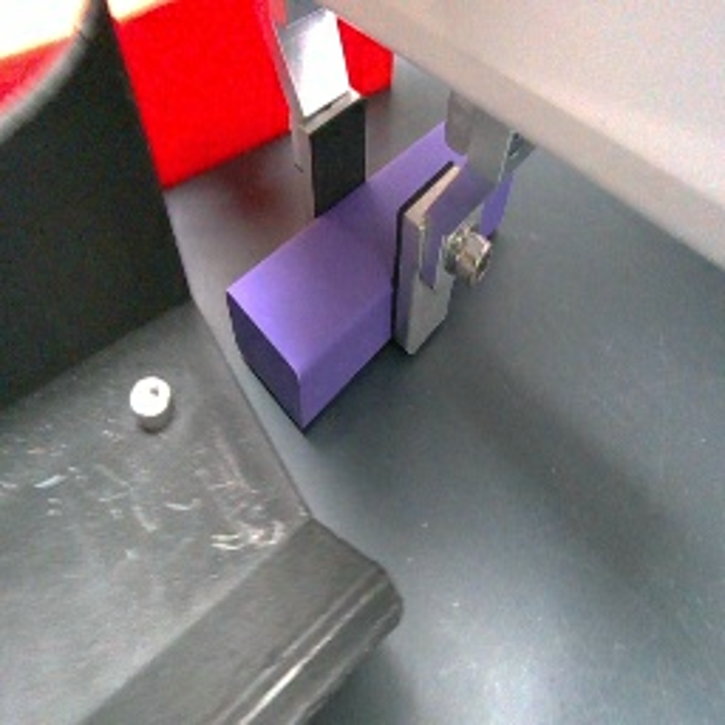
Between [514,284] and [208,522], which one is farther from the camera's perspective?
[514,284]

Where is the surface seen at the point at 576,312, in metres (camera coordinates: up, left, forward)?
(0.013, -0.076, 0.151)

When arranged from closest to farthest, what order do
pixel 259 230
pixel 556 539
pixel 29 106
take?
pixel 29 106, pixel 556 539, pixel 259 230

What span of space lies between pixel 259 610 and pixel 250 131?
154mm

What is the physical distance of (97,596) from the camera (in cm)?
9.9

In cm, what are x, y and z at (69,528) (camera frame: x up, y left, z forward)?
(-3.0, 6.9, 10.6)

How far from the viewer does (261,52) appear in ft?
0.573

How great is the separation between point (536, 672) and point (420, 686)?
2.7 centimetres

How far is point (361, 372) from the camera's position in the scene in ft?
0.449

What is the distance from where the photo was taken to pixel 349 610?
0.070 m

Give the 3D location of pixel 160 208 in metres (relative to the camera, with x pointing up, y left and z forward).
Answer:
(0.032, 0.053, 0.121)

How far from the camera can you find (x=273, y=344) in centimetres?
12.4

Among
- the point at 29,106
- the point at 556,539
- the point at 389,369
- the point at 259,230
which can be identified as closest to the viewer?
the point at 29,106

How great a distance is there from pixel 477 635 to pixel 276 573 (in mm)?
48

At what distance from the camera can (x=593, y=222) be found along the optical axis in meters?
0.174

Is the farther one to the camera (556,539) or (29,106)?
(556,539)

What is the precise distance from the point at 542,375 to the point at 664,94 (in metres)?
0.090

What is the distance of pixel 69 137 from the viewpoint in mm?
99

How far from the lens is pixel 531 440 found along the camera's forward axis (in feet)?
0.417

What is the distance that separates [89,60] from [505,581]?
0.131 m

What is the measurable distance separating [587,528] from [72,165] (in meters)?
0.144

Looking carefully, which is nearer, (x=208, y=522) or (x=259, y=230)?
(x=208, y=522)

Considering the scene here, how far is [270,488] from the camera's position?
11.2 cm
